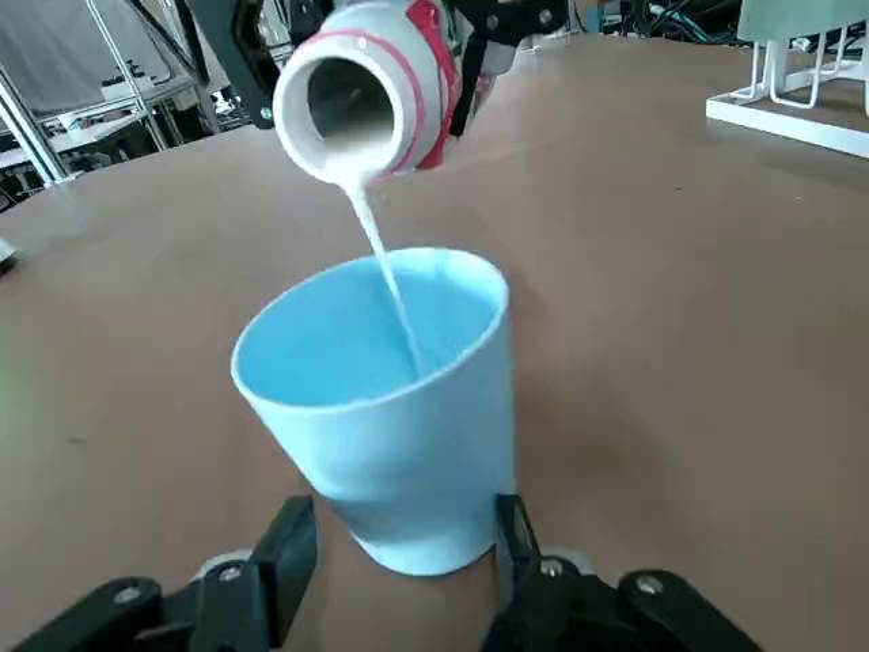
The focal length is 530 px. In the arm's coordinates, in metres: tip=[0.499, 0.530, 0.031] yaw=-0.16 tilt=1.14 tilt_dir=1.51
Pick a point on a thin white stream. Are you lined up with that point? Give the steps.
Thin white stream: at (387, 273)
Spot straight below the gripper: (428, 565)
Error right in the picture ≈ 0.006 m (as if seen from straight overhead; perspective puts the point's pixel left of the landing spot)
Error up in the picture ≈ 0.046 m
Picture right, in the arm's axes = (cos(yaw), sin(yaw)) = (cos(-0.16), sin(-0.16)) = (0.987, -0.159)
Picture up, in the arm's axes = (-sin(yaw), cos(yaw)) = (0.159, 0.987)
Move = error right × picture right + error up × picture up = 0.006 × (0.987, -0.159) + 0.046 × (0.159, 0.987) = (0.013, 0.044) m
Target = tip + move = (0.499, 0.530) + (0.013, 0.044) = (0.512, 0.574) m
Distance to move = √(0.013² + 0.044²) = 0.046 m
Lined up (within 0.02 m)? 0.046 ≥ 0.02, so no
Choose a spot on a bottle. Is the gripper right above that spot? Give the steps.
Bottle: at (367, 103)
Spot straight below the gripper: (428, 565)
Error right in the picture ≈ 0.012 m (as if seen from straight overhead; perspective puts the point's pixel left of the landing spot)
Error up in the picture ≈ 0.058 m
Picture right, in the arm's axes = (cos(yaw), sin(yaw)) = (cos(-0.16), sin(-0.16)) = (0.987, -0.159)
Picture up, in the arm's axes = (-sin(yaw), cos(yaw)) = (0.159, 0.987)
Move = error right × picture right + error up × picture up = 0.012 × (0.987, -0.159) + 0.058 × (0.159, 0.987) = (0.021, 0.055) m
Target = tip + move = (0.499, 0.530) + (0.021, 0.055) = (0.520, 0.585) m
Distance to move = √(0.021² + 0.055²) = 0.059 m
Lined up (within 0.02 m)? 0.059 ≥ 0.02, so no
